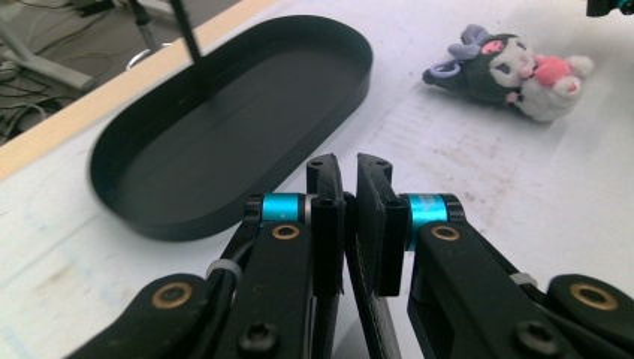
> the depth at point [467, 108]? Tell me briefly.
Depth: 323 millimetres.
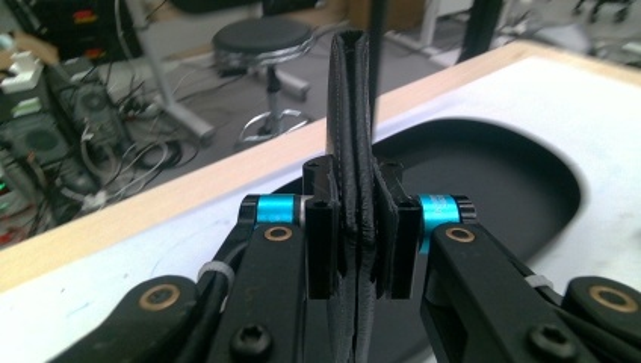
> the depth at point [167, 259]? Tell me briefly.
Depth: 255 millimetres.
